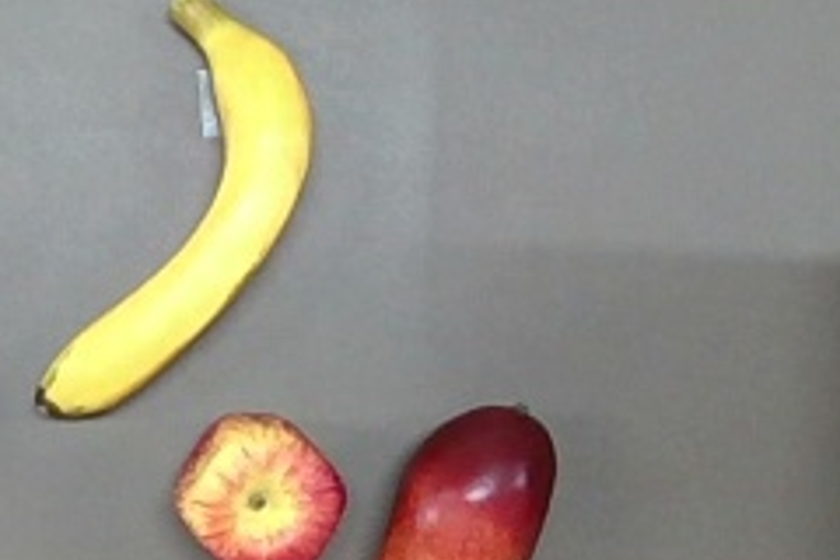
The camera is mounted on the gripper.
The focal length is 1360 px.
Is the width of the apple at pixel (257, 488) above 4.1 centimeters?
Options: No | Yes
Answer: Yes
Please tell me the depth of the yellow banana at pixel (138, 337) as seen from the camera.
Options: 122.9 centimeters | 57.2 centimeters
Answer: 57.2 centimeters
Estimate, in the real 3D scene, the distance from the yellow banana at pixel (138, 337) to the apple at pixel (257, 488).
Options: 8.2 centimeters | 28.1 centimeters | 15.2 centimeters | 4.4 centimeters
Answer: 8.2 centimeters
